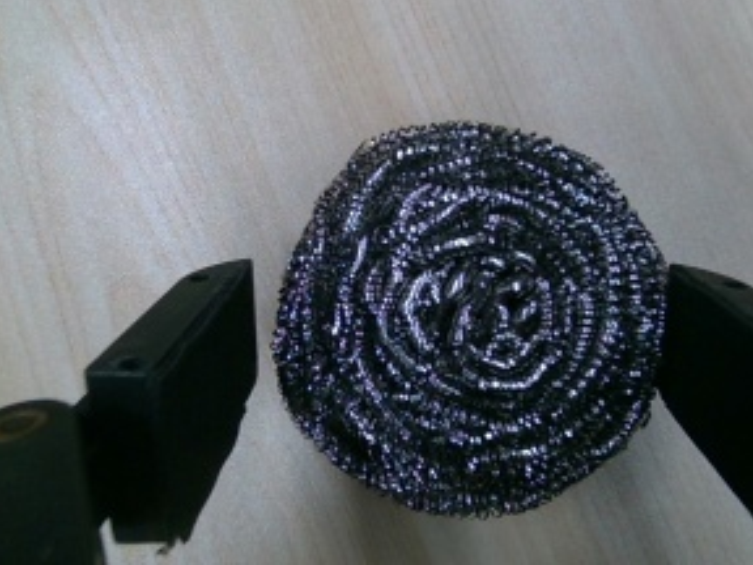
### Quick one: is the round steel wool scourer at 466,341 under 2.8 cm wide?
no

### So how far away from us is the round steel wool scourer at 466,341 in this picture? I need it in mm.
Along the camera's viewing axis, the round steel wool scourer at 466,341 is 79 mm out.

